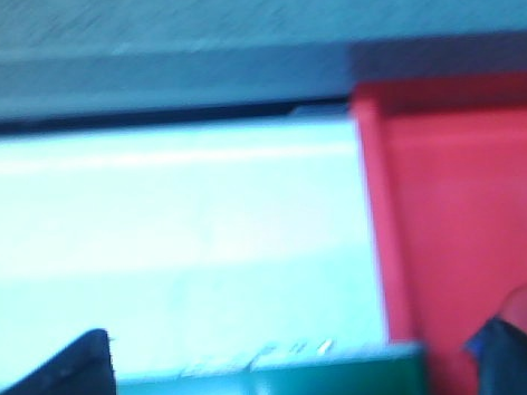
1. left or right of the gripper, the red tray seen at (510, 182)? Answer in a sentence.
To bring the tool in line with the red tray seen at (510, 182), nudge it right.
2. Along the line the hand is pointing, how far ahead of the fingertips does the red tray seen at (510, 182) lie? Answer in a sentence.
The approach depth from the fingertips to the red tray seen at (510, 182) is about 9.4in.
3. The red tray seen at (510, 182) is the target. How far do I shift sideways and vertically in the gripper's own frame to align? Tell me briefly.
The gripper should go 5.2in right and 1.2in down.
